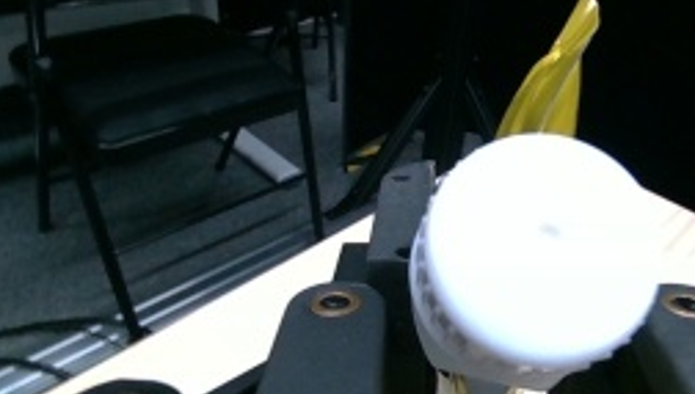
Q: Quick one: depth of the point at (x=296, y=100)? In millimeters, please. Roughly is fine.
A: About 1142 millimeters.
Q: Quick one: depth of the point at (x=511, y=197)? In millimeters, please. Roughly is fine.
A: About 72 millimeters.
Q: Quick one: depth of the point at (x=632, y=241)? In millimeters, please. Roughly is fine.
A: About 69 millimeters.
